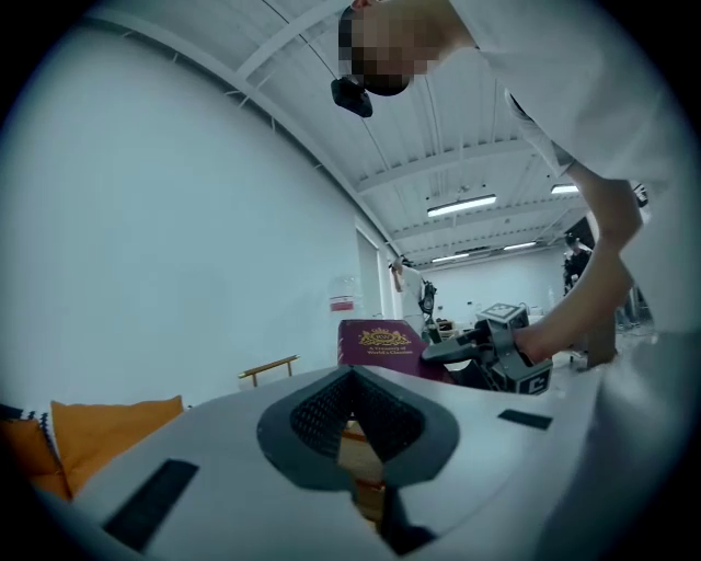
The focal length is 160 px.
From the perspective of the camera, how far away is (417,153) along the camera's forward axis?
6.272ft

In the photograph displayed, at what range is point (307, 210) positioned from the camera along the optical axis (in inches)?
62.28

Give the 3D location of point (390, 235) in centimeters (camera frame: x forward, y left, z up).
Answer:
(436.7, -113.2, 129.9)

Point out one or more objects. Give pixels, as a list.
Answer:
- book [378, 343]

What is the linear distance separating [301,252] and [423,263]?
5111 mm

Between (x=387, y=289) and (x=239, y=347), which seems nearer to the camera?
(x=239, y=347)

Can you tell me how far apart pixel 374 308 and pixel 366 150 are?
2793 mm

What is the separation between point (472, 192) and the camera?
103.22 inches

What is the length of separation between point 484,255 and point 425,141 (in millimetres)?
4689

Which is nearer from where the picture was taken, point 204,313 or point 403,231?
point 204,313

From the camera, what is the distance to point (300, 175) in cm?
157.3

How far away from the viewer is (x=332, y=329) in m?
1.23

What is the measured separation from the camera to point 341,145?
1790 mm

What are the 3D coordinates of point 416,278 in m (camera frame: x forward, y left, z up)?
(2.021, -0.861, 0.045)

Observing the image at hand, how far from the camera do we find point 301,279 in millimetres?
1342

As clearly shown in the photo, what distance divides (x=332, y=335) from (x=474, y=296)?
18.049 ft

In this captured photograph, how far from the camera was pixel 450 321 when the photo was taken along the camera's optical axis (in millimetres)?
3938

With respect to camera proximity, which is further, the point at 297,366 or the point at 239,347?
the point at 297,366
